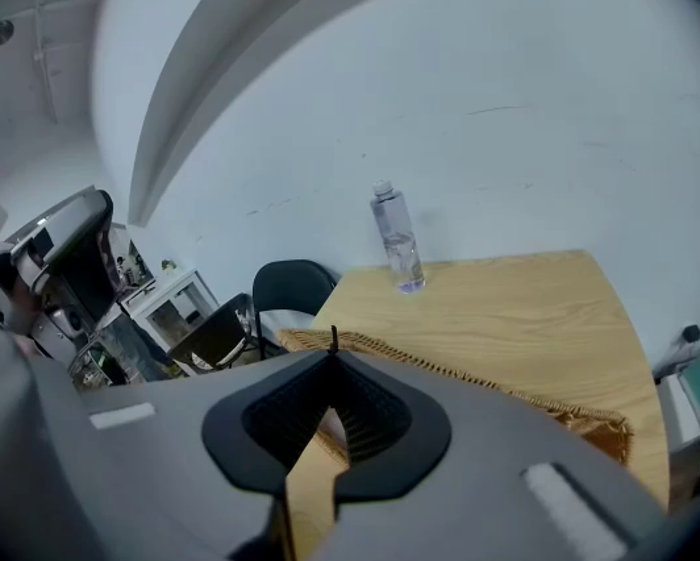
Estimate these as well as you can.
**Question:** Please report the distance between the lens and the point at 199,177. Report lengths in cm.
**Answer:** Roughly 61.6 cm from the viewpoint.

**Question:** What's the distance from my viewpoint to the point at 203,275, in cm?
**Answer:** The camera is 123.0 cm from the point at 203,275.

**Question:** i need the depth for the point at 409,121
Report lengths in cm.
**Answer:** About 29.2 cm from the camera.

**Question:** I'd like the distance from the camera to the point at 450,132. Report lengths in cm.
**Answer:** 27.7 cm.

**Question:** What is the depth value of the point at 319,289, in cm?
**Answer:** Estimated at 59.1 cm.

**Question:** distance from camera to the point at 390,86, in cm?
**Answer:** Depth: 26.0 cm.

